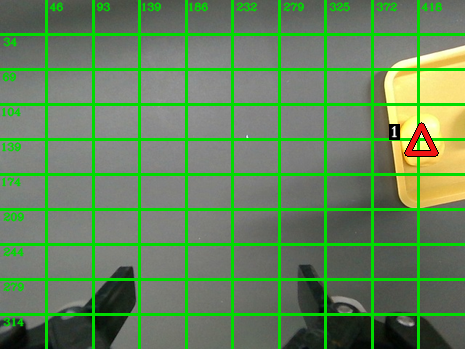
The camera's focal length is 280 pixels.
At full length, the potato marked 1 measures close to 8.7 centimeters.
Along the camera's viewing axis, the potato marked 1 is 46.3 centimeters out.
